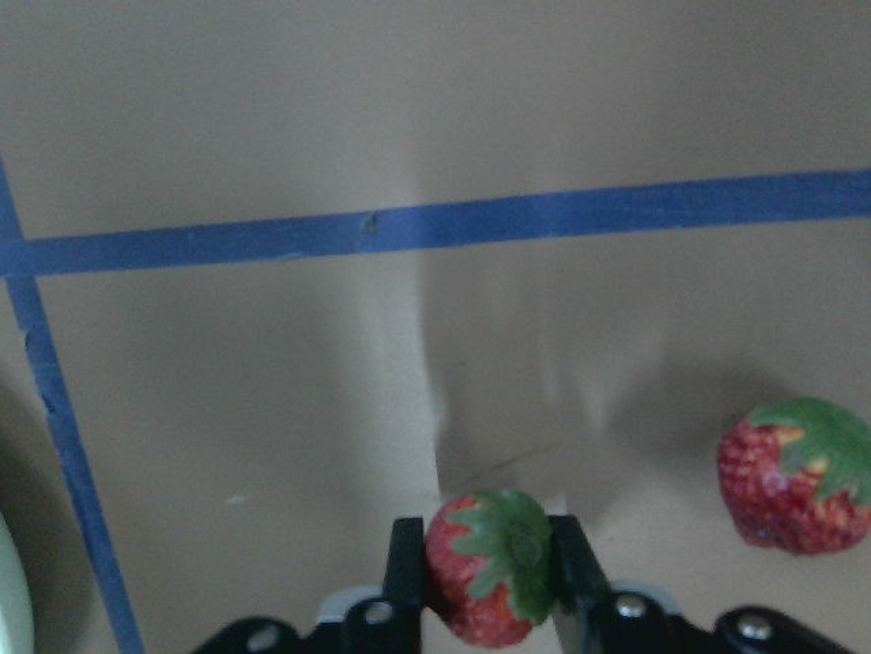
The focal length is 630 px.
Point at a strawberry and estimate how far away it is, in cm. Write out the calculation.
Position in the image: (794, 463)
Edge pixels: (794, 399), (794, 553)
Apparent size = 553 − 399 = 154 px
True size ≈ 3.1 cm
Depth = focal length × true size / apparent size = 630 × 3.1 / 154 = 12.7 cm
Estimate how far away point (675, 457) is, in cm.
15.1
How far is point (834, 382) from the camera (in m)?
0.140
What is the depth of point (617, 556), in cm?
16.1
